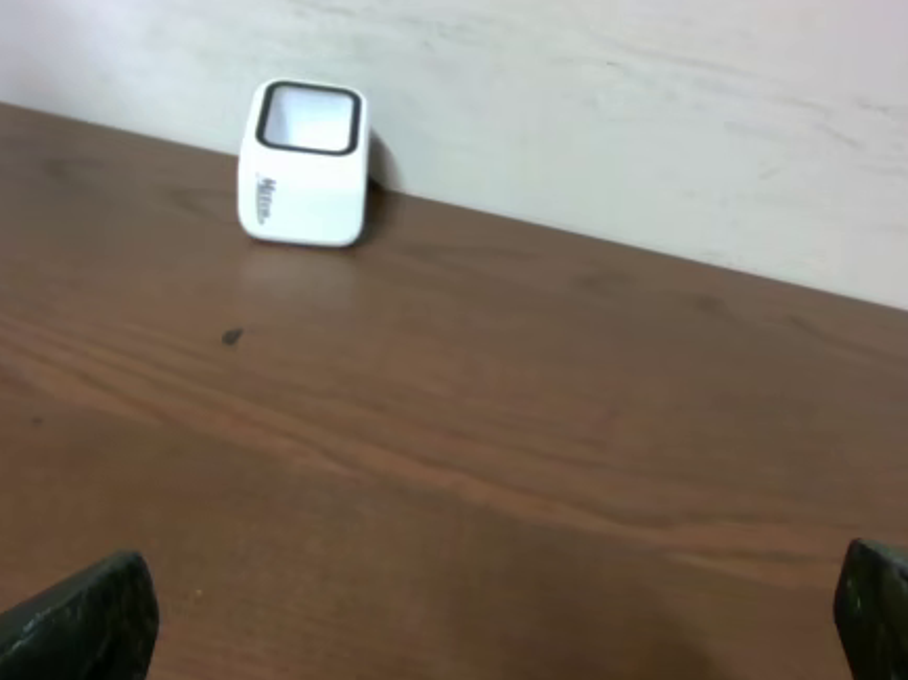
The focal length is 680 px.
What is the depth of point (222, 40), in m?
0.56
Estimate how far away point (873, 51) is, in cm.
47.4
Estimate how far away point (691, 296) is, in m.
0.52
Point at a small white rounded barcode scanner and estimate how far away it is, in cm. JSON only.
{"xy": [306, 134], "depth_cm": 49.1}
